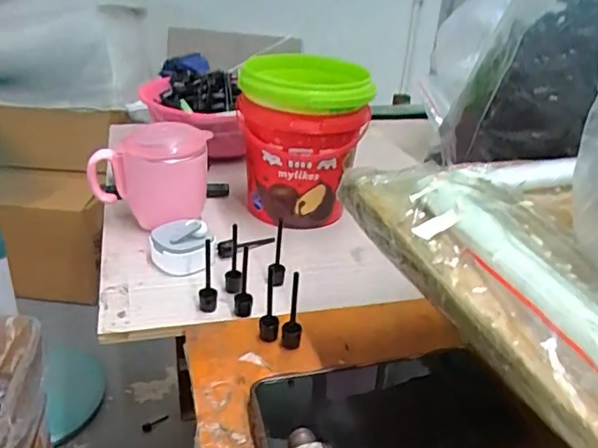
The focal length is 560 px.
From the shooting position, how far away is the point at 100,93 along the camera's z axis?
5.075ft

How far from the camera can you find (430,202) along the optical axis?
0.319m

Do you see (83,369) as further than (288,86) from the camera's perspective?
Yes

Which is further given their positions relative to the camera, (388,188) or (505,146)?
(505,146)

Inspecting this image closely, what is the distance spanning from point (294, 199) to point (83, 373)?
99.3cm

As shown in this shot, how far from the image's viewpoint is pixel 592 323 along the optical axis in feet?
0.699

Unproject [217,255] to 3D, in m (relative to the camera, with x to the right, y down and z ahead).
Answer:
(-0.076, 0.030, 0.522)

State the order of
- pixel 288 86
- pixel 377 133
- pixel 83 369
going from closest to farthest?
pixel 288 86, pixel 377 133, pixel 83 369

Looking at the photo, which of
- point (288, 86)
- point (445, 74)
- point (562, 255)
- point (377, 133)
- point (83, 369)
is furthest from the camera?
point (83, 369)

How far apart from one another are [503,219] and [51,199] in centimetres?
141.1

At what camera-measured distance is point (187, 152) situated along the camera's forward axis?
20.32 inches

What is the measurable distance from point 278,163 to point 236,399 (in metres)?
0.248

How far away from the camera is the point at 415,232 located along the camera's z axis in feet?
0.987

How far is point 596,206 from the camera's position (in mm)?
286

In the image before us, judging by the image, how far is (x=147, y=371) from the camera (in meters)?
1.336

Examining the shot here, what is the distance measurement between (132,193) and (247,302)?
19.1 centimetres

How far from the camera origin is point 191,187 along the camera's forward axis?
0.567 meters

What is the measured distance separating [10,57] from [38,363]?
36.33 inches

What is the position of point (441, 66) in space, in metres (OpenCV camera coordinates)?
(0.187, -0.208, 0.737)

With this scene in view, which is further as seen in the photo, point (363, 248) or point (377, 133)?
point (377, 133)

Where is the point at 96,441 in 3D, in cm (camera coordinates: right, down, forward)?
(-42.2, 45.3, 116.4)

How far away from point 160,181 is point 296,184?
13.1cm

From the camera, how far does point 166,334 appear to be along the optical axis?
1.428 ft
